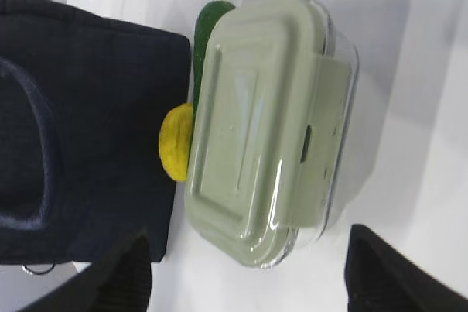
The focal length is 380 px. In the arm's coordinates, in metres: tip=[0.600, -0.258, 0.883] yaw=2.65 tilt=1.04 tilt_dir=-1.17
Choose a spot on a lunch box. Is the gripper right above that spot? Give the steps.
Lunch box: pixel (263, 132)
Where the gripper would land: (420, 241)
Offset right in the image ≈ -0.046 m
Offset up in the image ≈ 0.056 m
Image right, in the arm's axes = (cos(yaw), sin(yaw)) = (cos(2.65), sin(2.65)) = (-0.882, 0.472)
Image up, in the arm's axes = (-sin(yaw), cos(yaw)) = (-0.472, -0.882)
Move = offset right × image right + offset up × image up = -0.046 × (-0.882, 0.472) + 0.056 × (-0.472, -0.882) = (0.014, -0.071) m
Goal = tip + move = (0.600, -0.258) + (0.014, -0.071) = (0.614, -0.329) m
Distance to move = √(0.014² + (-0.071)²) = 0.072 m
Lined up (within 0.02 m)? 0.072 ≥ 0.02, so no
